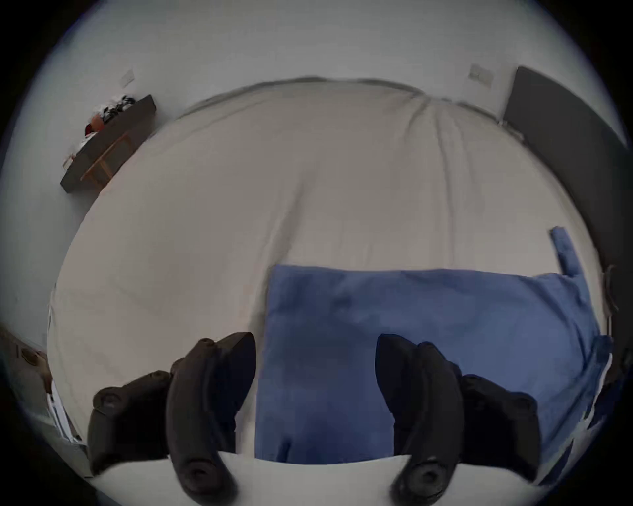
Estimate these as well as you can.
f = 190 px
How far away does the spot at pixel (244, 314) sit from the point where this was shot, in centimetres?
13.1 centimetres
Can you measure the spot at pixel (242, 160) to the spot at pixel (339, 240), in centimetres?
19.6 centimetres
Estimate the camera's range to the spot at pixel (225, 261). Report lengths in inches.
6.2 inches
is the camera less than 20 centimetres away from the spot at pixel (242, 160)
nope
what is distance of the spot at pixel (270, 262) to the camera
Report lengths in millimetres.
151 millimetres
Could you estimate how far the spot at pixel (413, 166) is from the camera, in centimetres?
20.1 centimetres
